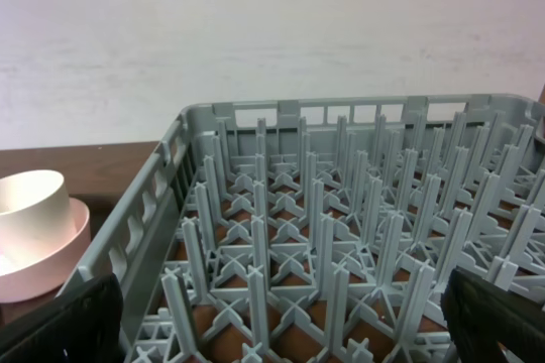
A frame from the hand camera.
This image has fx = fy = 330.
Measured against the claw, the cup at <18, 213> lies left.
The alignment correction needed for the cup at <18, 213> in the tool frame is 21.9 centimeters to the left and 6.8 centimeters down.
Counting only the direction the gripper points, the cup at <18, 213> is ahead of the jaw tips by 16.4 centimeters.
